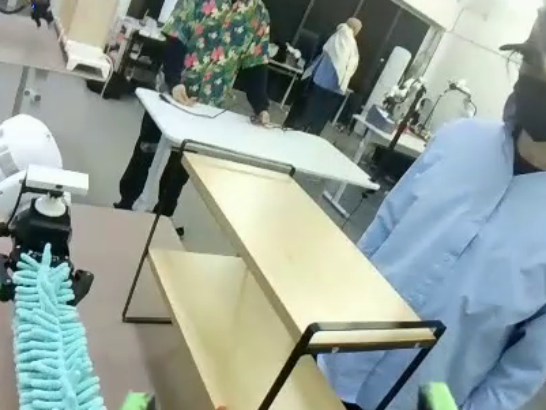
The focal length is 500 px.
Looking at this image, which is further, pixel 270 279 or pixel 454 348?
pixel 454 348

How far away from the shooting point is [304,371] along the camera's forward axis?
1.998 feet

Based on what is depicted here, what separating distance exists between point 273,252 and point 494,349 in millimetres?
369

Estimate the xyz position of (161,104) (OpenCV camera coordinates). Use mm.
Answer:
(-451, -418, 1975)

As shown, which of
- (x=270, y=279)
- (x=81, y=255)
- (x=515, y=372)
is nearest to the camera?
(x=270, y=279)

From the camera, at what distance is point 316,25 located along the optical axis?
573.0 cm

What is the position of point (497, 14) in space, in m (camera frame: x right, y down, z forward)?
(2.561, -2.214, 5.024)

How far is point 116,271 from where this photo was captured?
2.978 feet

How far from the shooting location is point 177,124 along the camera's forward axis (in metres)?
1.812

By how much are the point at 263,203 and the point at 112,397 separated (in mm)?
358

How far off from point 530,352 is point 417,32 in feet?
19.723

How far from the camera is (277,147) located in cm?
199.4

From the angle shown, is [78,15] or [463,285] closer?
[463,285]

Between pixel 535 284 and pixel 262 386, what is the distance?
1.289ft

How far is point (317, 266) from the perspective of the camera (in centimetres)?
61.9

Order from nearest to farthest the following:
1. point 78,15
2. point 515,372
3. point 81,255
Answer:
point 515,372, point 81,255, point 78,15

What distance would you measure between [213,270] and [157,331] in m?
0.152

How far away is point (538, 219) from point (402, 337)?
0.276 meters

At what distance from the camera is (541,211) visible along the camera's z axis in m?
0.622

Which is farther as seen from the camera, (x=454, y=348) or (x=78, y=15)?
(x=78, y=15)

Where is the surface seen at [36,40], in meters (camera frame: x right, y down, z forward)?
(-1.074, -0.784, 2.039)

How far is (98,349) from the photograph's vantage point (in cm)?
72.3

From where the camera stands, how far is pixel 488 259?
0.645 meters
